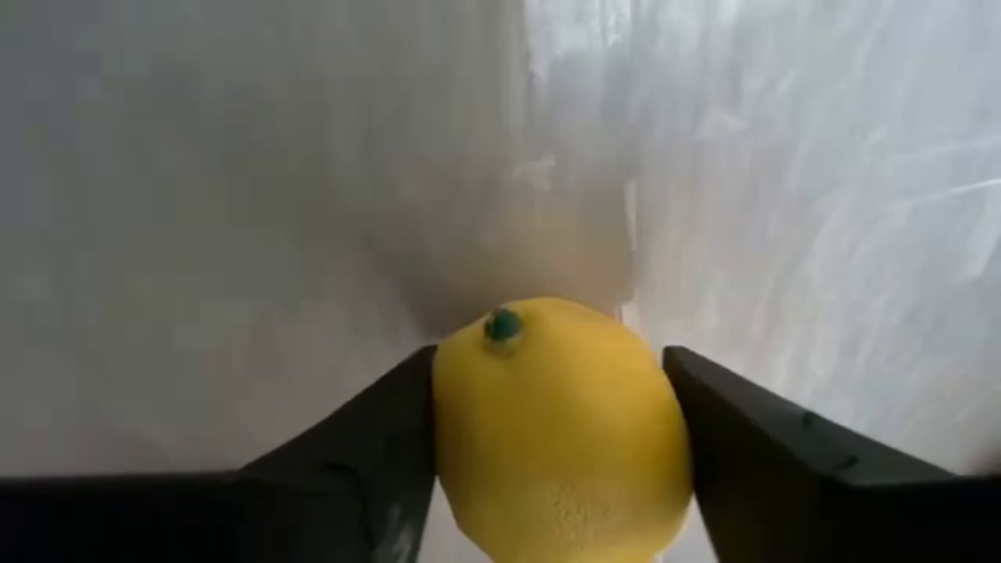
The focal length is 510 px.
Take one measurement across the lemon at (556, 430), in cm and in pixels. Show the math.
Physical size ≈ 4.3 cm
Edges: (435, 430), (685, 430)
Apparent size = 685 - 435 = 250 px
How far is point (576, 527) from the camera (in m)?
0.077
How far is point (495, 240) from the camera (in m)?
0.113
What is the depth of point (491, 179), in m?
0.105
